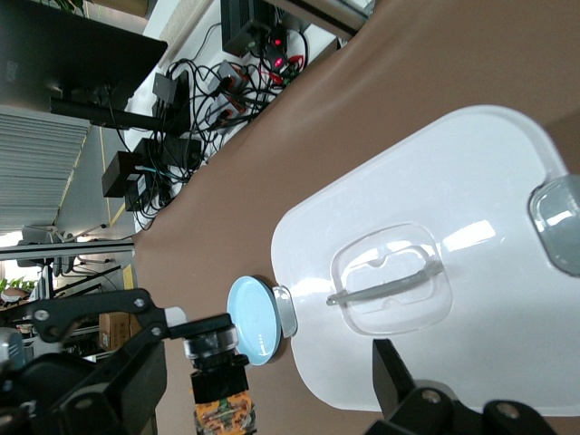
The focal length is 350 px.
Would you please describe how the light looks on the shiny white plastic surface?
The white surface is brightly lit, with a few glossy reflections on it.

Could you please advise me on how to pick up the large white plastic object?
Please grip it by the grey handle on its top and lift it gently, keeping it level.

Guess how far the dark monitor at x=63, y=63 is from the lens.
Approximately 806 mm

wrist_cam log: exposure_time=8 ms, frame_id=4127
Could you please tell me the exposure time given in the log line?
The exposure time in the log line is 8 ms.

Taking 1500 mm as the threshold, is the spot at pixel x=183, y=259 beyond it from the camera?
No

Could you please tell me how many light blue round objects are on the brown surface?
There is one light blue round object on the brown surface.

